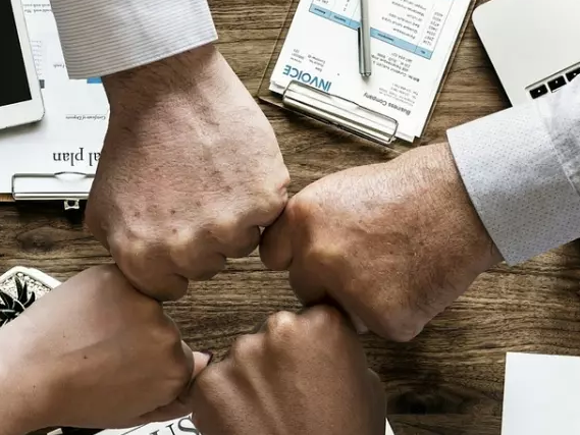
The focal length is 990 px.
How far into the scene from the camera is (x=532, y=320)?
113 centimetres

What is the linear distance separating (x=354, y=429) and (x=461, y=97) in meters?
0.43

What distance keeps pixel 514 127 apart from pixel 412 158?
0.10 metres

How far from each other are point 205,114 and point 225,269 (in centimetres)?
24

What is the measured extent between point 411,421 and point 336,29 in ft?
1.52

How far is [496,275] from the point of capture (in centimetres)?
114

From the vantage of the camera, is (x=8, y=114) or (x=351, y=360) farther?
(x=8, y=114)

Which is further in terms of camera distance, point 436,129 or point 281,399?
point 436,129

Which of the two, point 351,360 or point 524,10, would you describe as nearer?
point 351,360

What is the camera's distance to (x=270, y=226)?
3.29ft

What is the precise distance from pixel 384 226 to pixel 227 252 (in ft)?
0.54

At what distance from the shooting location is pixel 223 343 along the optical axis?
3.73 feet

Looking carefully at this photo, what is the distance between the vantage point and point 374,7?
117cm

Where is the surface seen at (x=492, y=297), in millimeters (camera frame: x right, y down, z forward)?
(231, 92, 1137)

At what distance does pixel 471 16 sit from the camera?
1.16 meters

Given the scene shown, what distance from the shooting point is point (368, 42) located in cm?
116

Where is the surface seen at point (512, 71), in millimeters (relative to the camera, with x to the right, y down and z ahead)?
(252, -166, 1138)

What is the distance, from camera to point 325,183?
98cm

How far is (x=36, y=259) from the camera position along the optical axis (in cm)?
115

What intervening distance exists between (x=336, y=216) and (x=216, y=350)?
0.27 metres

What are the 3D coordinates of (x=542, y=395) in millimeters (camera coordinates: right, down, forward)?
(285, 201, 1125)
